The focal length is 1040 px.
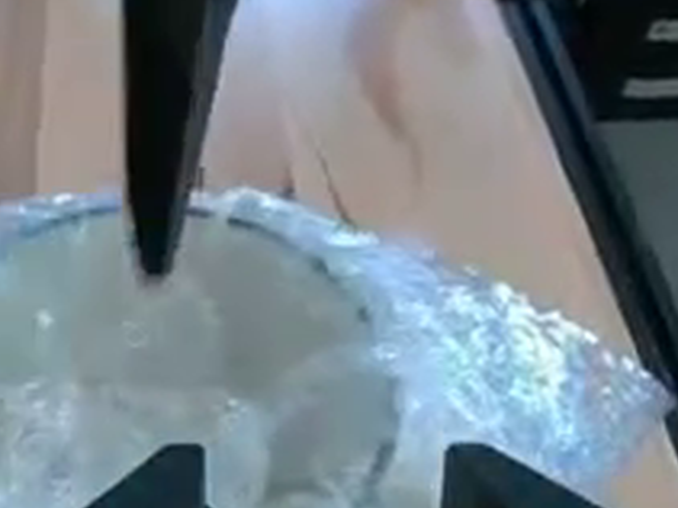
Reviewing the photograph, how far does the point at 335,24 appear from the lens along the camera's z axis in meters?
0.422

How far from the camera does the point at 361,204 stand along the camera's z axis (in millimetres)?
355

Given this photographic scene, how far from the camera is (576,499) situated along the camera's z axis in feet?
0.300

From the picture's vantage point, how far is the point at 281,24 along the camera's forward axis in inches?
16.45

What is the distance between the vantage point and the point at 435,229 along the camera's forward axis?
0.351 meters

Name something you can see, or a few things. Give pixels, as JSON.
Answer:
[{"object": "mug", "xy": [146, 387]}]

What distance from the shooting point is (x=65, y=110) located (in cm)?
37.2

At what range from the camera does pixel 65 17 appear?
1.341 ft

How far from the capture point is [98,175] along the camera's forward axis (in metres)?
0.351

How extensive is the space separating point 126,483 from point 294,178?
27.2cm

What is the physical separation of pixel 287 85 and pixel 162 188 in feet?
0.739

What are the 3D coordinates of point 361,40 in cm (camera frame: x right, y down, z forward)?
(0.7, -8.3, 41.8)

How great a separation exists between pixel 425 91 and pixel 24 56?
6.00 inches

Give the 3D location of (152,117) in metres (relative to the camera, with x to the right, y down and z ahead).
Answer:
(-0.031, -0.022, 0.170)
